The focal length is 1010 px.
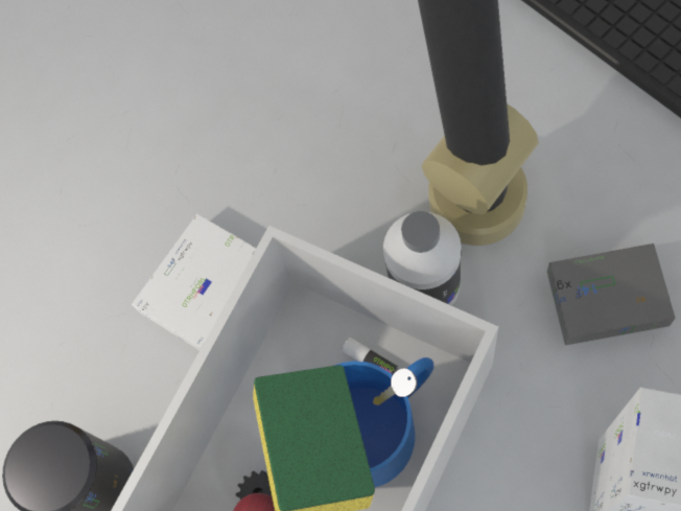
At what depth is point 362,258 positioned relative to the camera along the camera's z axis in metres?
0.92

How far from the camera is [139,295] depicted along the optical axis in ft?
2.95

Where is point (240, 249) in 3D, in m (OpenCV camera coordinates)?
(-0.089, -0.006, 0.905)

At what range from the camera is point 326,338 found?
89.6 cm

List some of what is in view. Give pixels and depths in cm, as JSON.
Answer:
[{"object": "key", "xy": [398, 386], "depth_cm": 78.3}, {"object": "box", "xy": [610, 294], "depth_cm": 85.8}, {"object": "sponge", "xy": [312, 444], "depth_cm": 73.4}, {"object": "battery", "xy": [368, 355], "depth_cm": 87.1}]

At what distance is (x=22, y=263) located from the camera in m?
0.95

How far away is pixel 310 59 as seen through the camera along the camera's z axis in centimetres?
99.9

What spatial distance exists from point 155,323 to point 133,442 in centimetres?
10.9

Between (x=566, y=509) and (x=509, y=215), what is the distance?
0.25m

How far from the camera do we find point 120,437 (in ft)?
2.91

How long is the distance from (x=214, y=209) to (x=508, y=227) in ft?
0.90

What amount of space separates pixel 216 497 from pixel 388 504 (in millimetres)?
146

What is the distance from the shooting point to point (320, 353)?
891mm

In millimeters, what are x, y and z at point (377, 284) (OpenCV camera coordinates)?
(29, 23, 789)

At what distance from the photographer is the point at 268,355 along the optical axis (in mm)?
896
